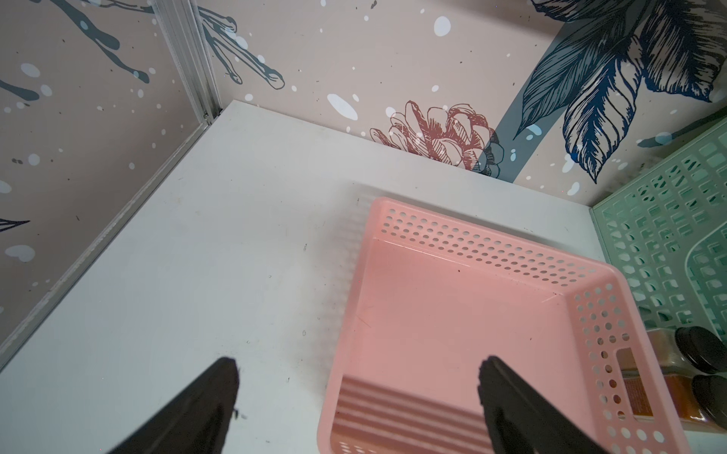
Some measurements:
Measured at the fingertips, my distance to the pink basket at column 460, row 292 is 31.3cm.
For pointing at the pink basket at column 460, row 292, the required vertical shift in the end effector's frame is down.
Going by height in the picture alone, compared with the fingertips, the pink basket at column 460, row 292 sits higher.
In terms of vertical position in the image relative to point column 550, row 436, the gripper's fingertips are further up.
